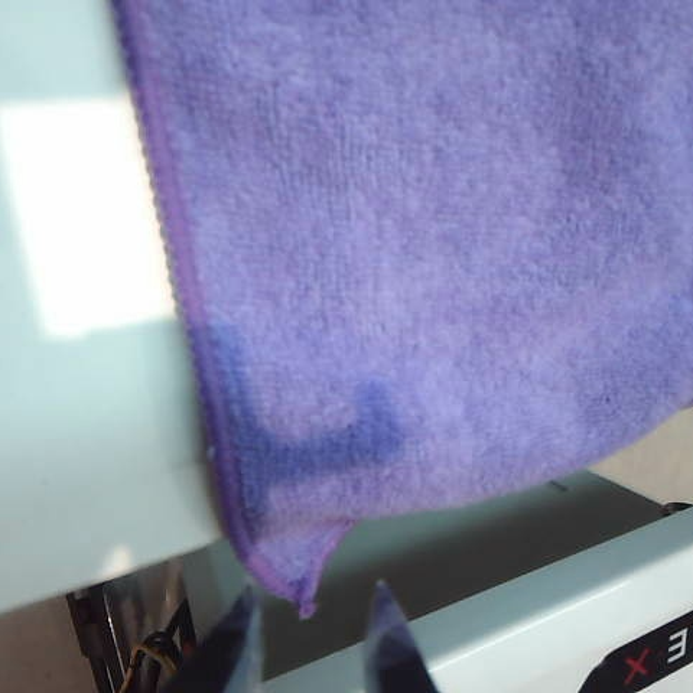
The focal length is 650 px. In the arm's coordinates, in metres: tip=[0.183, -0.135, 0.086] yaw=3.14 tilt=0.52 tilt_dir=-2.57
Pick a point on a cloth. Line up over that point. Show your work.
Cloth: pixel (481, 237)
Going straight down, the gripper lands at: (226, 461)
Gap right in the image ≈ 0.067 m
Gap up in the image ≈ 0.048 m
Image right, in the arm's axes = (cos(yaw), sin(yaw)) = (cos(3.14), sin(3.14)) = (-1.000, 0.002)
Image up, in the arm's axes = (-sin(yaw), cos(yaw)) = (-0.002, -1.000)
Move = gap right × image right + gap up × image up = 0.067 × (-1.000, 0.002) + 0.048 × (-0.002, -1.000) = (-0.067, -0.048) m
New position = tip + move = (0.183, -0.135) + (-0.067, -0.048) = (0.116, -0.183) m
Length of the move = √((-0.067)² + (-0.048)²) = 0.082 m
Lined up to begin with (within 0.02 m)? 0.082 ≥ 0.02, so no
